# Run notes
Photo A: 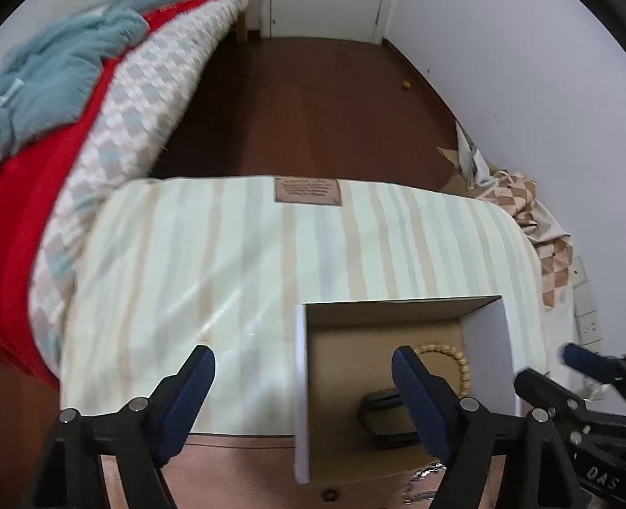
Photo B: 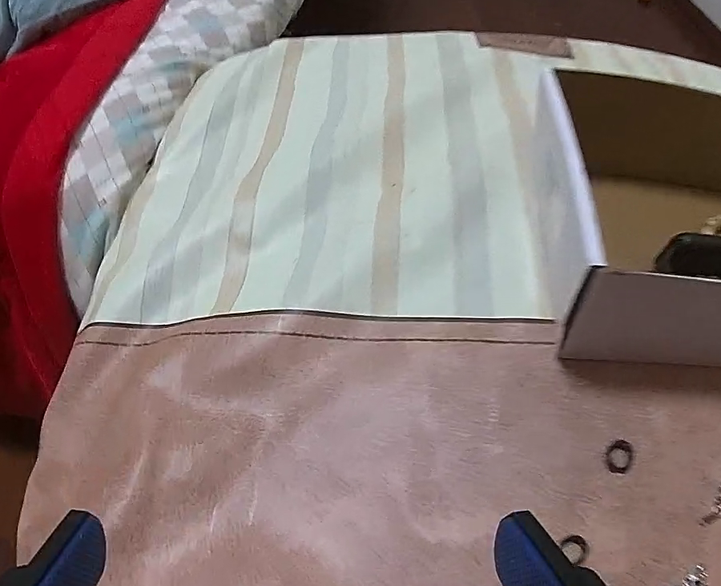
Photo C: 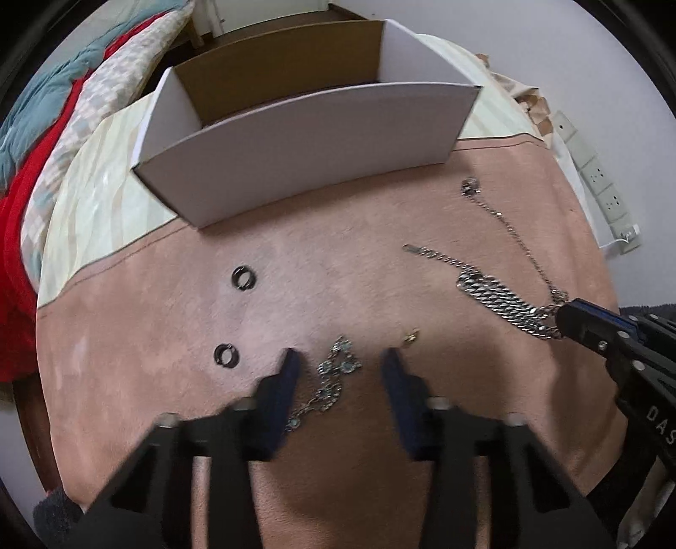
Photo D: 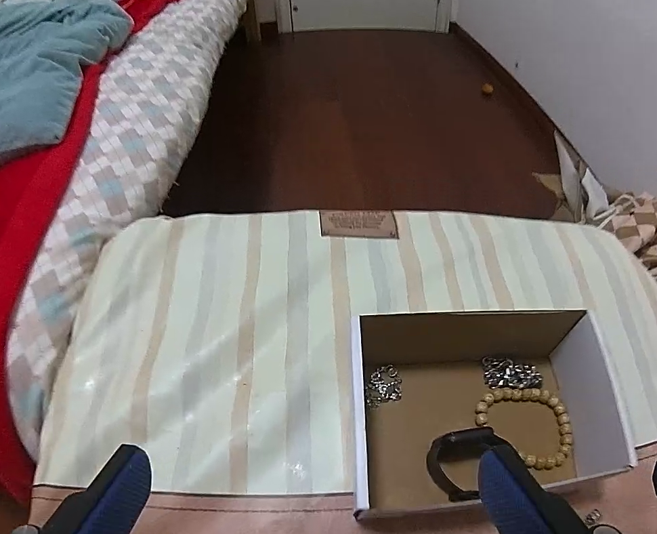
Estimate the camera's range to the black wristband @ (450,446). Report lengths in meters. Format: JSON {"estimate_m": 0.243}
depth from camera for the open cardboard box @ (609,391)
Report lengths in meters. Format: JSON {"estimate_m": 0.227}
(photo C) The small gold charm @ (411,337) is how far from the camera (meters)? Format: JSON {"estimate_m": 0.130}
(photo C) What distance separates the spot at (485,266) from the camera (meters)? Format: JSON {"estimate_m": 0.140}
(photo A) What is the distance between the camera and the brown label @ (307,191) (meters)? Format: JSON {"estimate_m": 0.301}
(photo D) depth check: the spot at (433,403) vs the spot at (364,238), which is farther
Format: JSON {"estimate": "spot at (364,238)"}
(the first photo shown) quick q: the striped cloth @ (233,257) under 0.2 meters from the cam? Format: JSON {"estimate": false}
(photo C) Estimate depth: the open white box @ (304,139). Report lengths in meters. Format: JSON {"estimate_m": 0.110}
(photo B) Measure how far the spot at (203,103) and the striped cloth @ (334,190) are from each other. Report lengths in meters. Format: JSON {"estimate_m": 0.156}
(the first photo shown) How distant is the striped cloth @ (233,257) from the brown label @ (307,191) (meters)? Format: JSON {"estimate_m": 0.111}
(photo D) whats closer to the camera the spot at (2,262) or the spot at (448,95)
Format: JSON {"estimate": "spot at (2,262)"}
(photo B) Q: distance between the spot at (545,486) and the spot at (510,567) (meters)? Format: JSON {"estimate_m": 0.089}
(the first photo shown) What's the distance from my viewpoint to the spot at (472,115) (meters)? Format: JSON {"estimate_m": 0.980}
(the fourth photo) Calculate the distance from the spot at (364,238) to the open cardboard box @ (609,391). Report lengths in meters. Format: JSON {"estimate_m": 0.252}
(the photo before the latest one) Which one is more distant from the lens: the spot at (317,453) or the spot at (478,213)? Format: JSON {"estimate": "spot at (478,213)"}
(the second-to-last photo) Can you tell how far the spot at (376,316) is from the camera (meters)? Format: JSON {"estimate_m": 0.134}
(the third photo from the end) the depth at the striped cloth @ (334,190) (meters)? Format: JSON {"estimate_m": 0.274}
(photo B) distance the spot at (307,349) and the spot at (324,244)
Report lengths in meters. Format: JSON {"estimate_m": 0.060}
